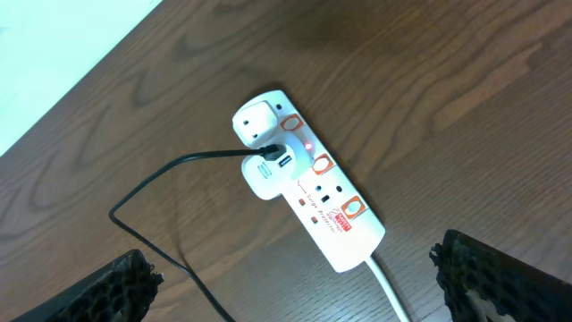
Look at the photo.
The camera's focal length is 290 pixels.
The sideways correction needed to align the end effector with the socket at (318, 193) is 3.5 cm to the right.
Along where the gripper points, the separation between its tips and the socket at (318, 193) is 18.5 cm.
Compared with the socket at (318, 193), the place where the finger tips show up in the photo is lower.
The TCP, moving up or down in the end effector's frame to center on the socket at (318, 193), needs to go 8.4 cm down.
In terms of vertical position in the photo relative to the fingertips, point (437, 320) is further down.
